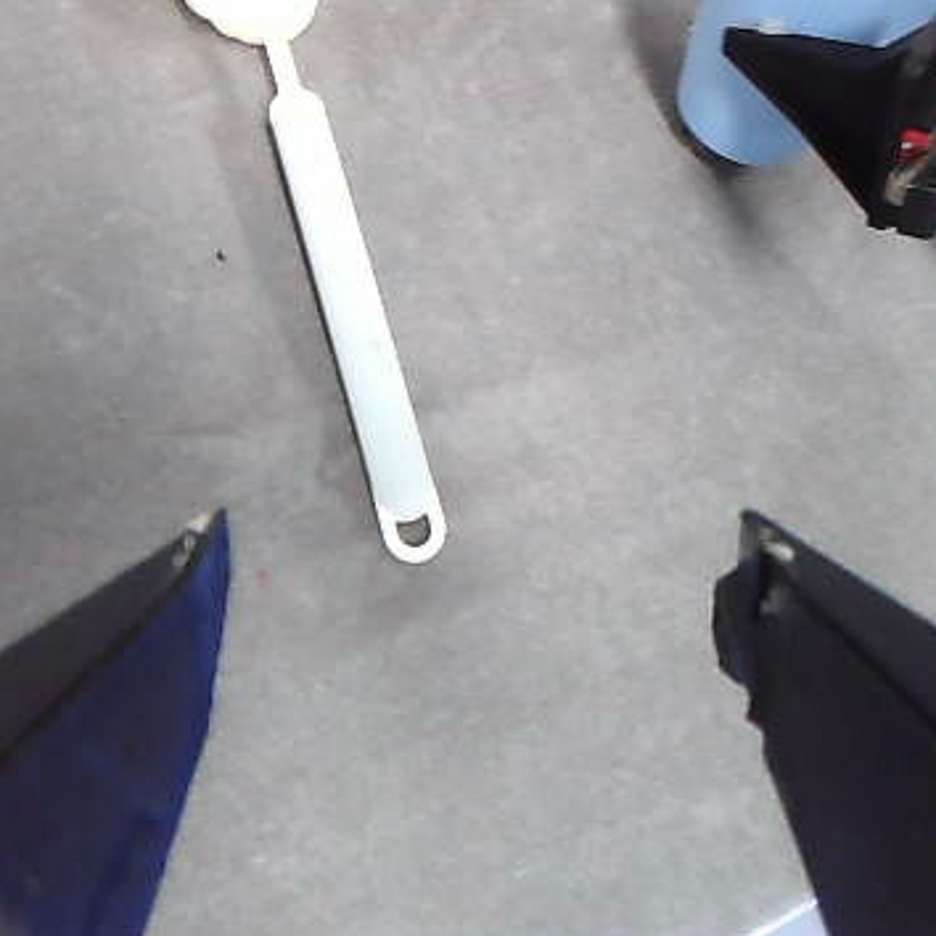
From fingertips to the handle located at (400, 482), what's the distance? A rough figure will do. 9 inches, roughly.
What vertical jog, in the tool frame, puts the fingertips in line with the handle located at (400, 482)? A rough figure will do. It's 4 inches down.
